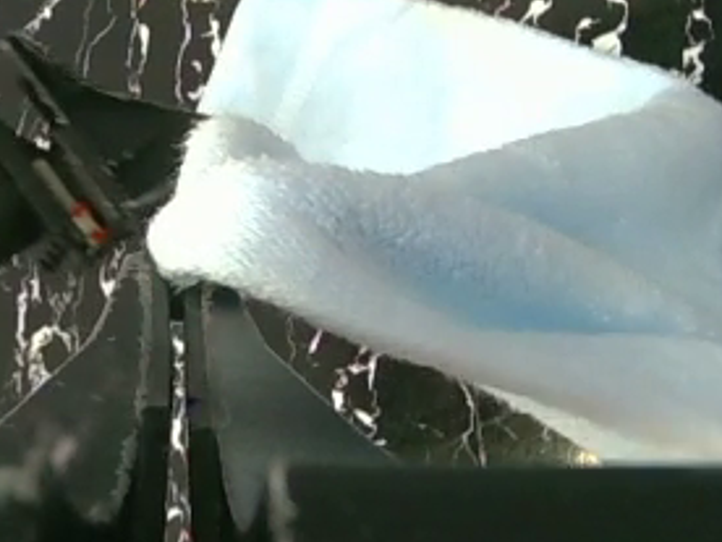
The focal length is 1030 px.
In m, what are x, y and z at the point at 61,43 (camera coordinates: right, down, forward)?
(-0.240, -0.183, 0.789)

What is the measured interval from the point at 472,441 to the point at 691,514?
0.527 meters

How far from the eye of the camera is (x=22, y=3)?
2.712 ft

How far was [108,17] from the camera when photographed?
76.1cm

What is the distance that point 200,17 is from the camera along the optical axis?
708 mm

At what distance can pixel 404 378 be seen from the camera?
584 mm

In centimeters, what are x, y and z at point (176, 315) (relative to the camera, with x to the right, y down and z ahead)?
(-2.2, 0.5, 12.2)

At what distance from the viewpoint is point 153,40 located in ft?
2.396

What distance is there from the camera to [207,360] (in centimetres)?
10.5

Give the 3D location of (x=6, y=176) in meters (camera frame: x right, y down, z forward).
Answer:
(-0.162, -0.042, 0.451)

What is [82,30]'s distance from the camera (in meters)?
0.776

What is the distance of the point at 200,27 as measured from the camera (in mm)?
706

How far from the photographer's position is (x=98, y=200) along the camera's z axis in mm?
443
